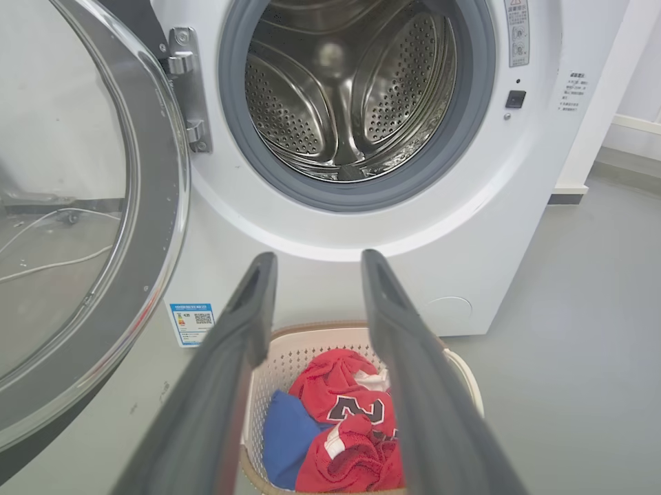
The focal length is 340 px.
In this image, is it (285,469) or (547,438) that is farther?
(547,438)

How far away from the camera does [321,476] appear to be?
0.418 metres

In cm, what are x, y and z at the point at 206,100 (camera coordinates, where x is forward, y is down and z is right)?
(40.8, -18.0, -15.1)

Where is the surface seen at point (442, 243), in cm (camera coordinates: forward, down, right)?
(53.6, -0.6, 17.7)

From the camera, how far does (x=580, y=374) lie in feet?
2.136

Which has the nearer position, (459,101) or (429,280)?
(459,101)

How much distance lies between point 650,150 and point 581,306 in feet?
4.334

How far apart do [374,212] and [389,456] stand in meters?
0.331

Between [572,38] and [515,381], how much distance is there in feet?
1.872

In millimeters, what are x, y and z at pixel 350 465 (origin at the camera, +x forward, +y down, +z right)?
(423, 272, 24)

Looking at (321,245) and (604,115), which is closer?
(321,245)

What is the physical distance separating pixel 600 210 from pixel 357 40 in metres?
1.097

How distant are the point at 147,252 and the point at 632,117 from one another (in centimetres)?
207.0

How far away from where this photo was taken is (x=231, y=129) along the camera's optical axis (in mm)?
432

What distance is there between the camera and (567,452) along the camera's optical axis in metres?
0.532

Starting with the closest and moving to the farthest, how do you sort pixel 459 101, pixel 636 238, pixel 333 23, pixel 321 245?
pixel 459 101
pixel 321 245
pixel 333 23
pixel 636 238

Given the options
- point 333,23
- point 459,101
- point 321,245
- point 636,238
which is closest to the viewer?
point 459,101

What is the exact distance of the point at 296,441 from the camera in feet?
1.538

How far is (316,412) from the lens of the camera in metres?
0.493

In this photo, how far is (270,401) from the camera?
21.35 inches

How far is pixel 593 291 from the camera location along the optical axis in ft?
2.789

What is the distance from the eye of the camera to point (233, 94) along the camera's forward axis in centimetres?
40.6

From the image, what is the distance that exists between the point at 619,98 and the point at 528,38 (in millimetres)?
1005
